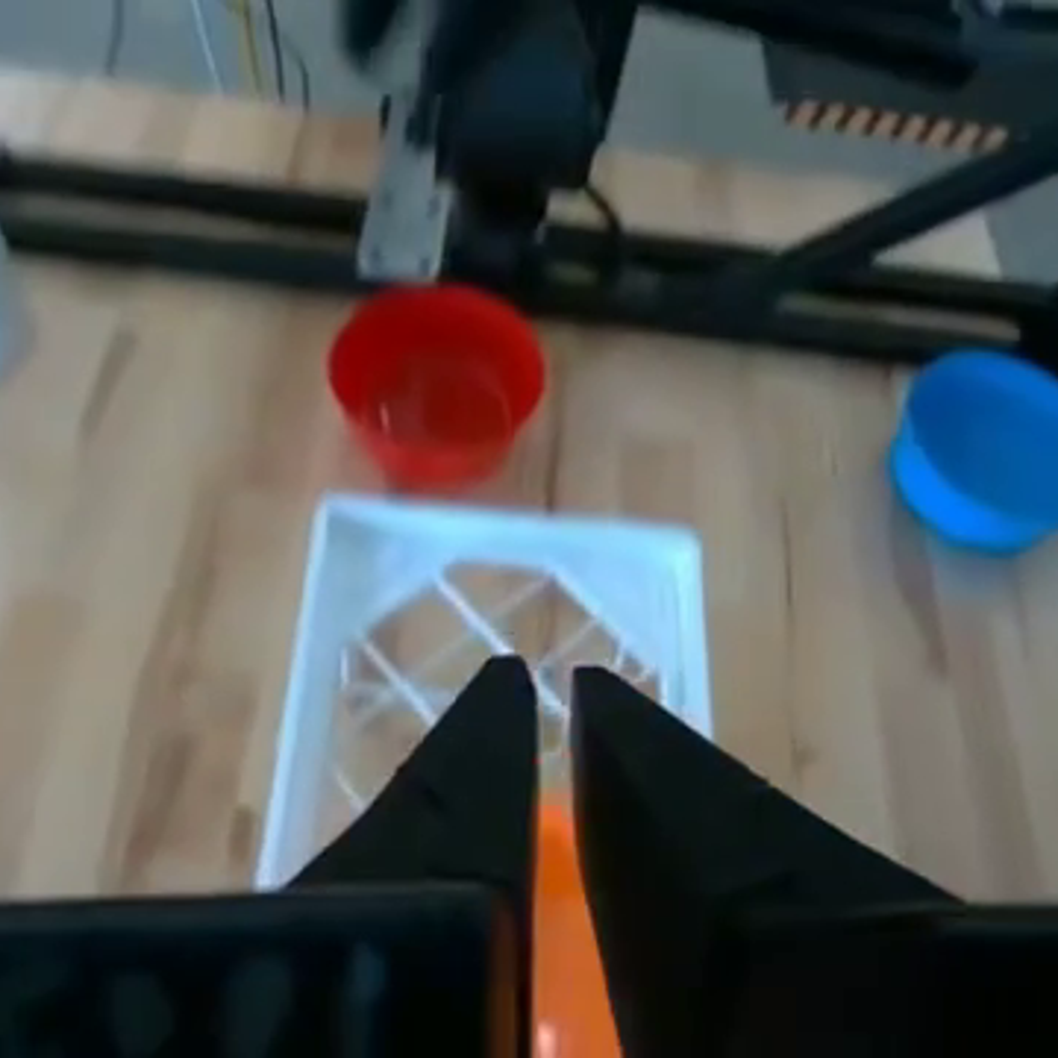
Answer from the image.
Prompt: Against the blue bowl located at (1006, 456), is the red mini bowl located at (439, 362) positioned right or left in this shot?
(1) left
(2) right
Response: 1

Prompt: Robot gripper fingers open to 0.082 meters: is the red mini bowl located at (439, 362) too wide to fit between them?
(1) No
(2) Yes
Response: 2

